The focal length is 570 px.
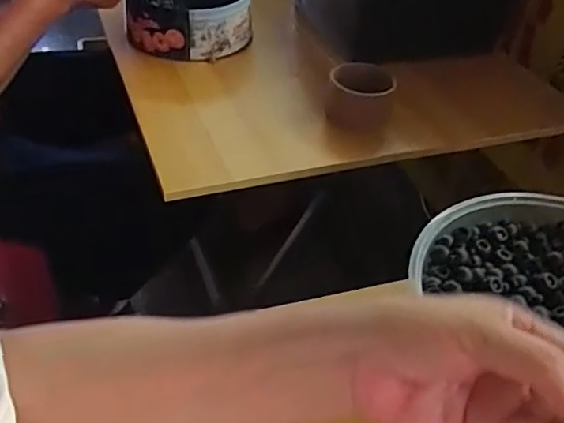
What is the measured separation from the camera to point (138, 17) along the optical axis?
31.87 inches

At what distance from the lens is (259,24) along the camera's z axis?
109.7 cm

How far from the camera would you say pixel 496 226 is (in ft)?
1.531

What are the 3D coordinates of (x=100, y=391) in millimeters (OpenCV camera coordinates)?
(-98, 98, 308)

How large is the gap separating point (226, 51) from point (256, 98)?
0.150m

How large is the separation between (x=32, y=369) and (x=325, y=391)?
6.71 inches

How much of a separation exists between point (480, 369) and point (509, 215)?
26.1 cm

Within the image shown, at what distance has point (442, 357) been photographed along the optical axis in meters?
0.260

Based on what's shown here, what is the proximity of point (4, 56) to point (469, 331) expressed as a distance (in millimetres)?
613

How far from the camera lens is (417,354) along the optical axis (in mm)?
264

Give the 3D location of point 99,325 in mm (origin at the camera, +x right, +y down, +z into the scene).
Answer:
(-110, 69, 344)

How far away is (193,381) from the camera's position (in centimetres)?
30.3

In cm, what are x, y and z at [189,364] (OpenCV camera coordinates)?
(-5.0, 8.2, 30.5)

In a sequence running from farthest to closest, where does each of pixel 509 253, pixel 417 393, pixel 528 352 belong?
pixel 509 253 > pixel 417 393 > pixel 528 352

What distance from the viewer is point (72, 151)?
2.886ft

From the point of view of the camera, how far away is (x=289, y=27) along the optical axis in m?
1.061

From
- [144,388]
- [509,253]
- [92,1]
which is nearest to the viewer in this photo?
[144,388]

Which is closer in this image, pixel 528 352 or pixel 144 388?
pixel 528 352

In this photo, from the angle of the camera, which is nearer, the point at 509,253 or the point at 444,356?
the point at 444,356

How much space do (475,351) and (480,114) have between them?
608mm

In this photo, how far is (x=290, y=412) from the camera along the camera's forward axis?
295 mm

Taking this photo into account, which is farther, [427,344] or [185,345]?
[185,345]

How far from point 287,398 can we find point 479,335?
10.3 centimetres
